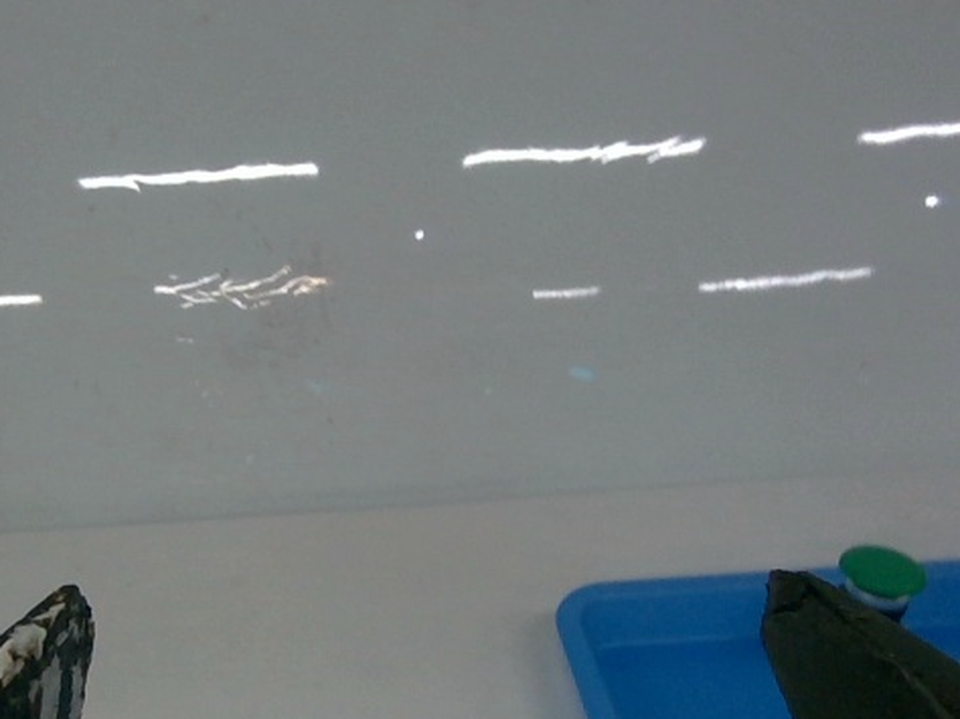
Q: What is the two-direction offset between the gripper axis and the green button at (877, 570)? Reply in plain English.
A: Move 24.7 cm to the right and 19.0 cm down.
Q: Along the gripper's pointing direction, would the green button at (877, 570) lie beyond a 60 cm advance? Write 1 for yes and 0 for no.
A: 0
